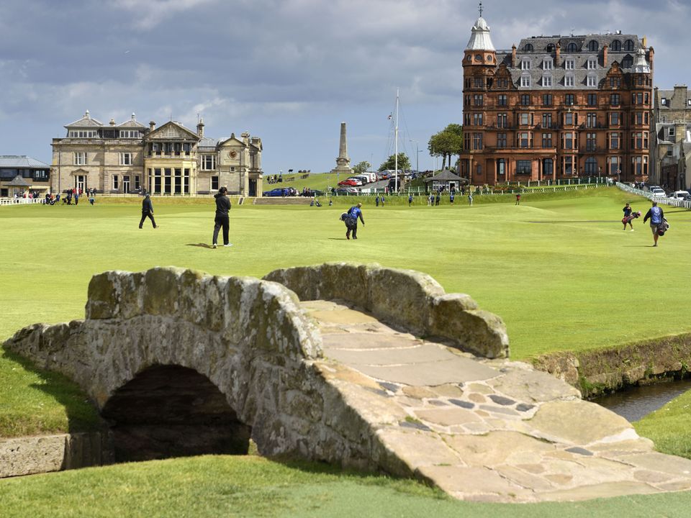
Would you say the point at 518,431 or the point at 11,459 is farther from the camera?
the point at 11,459

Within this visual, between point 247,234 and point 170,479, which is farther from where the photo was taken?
point 247,234

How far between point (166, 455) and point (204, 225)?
116 feet

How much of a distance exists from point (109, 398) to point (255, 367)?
16.8 ft

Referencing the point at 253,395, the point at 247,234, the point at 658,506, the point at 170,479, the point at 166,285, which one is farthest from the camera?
the point at 247,234

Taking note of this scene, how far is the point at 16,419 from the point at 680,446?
1021cm

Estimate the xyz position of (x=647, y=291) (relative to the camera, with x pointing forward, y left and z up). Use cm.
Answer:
(2950, -907, -98)

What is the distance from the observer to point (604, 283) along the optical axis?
31.9 metres

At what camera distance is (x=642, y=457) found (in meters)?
10.4

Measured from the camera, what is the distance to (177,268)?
50.6ft

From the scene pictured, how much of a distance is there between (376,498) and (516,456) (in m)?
1.90

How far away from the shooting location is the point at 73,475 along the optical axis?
11.5 metres

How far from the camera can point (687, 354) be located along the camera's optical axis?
20.7 m

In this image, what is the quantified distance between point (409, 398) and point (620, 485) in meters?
2.68

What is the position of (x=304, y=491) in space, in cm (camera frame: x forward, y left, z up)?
(952, 40, -227)

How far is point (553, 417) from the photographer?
449 inches

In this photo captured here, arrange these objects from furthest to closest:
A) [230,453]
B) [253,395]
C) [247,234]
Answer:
[247,234] → [230,453] → [253,395]

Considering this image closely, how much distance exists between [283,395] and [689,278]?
83.0ft

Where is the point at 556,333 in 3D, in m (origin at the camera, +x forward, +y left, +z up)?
(20.88, -4.49, -1.59)

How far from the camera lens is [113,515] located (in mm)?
9370

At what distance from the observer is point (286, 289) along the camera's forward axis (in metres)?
12.6

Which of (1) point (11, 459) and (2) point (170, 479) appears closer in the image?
(2) point (170, 479)

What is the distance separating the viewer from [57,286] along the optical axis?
29078 millimetres
